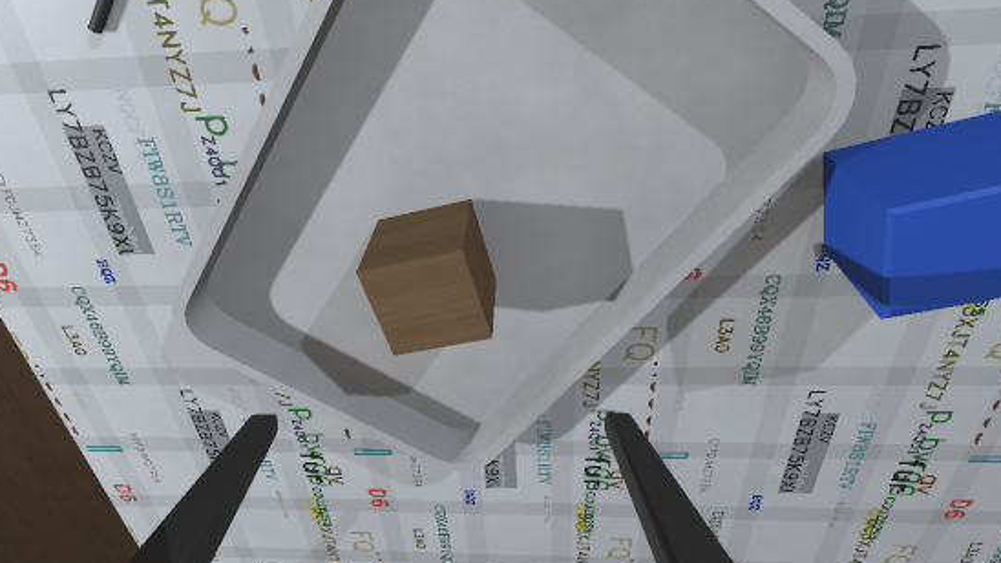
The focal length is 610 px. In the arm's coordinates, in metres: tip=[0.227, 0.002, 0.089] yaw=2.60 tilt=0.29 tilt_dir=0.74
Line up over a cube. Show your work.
Cube: pixel (430, 278)
Spot straight below the gripper: (463, 275)
Error right in the picture: about -0.012 m
Error up in the picture: about -0.001 m
Picture right, in the arm's axes = (cos(yaw), sin(yaw)) = (cos(2.60), sin(2.60)) = (-0.857, 0.516)
Picture up, in the arm's axes = (-sin(yaw), cos(yaw)) = (-0.516, -0.857)
Move = error right * picture right + error up * picture up = -0.012 * (-0.857, 0.516) + (-0.001) * (-0.516, -0.857) = (0.011, -0.005) m
Target = tip + move = (0.227, 0.002) + (0.011, -0.005) = (0.238, -0.003) m
Distance to move = sqrt(0.011^2 + (-0.005)^2) = 0.012 m
Lined up before the move (within 0.02 m)? 0.012 < 0.02, so yes
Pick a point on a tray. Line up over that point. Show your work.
Tray: pixel (510, 108)
Spot straight below the gripper: (463, 275)
Error right in the picture: about 0.013 m
Error up in the picture: about 0.046 m
Picture right, in the arm's axes = (cos(yaw), sin(yaw)) = (cos(2.60), sin(2.60)) = (-0.857, 0.516)
Picture up, in the arm's axes = (-sin(yaw), cos(yaw)) = (-0.516, -0.857)
Move = error right * picture right + error up * picture up = 0.013 * (-0.857, 0.516) + 0.046 * (-0.516, -0.857) = (-0.035, -0.033) m
Target = tip + move = (0.227, 0.002) + (-0.035, -0.033) = (0.192, -0.031) m
Distance to move = sqrt((-0.035)^2 + (-0.033)^2) = 0.048 m
Lined up before the move (within 0.02 m)? 0.048 >= 0.02, so no
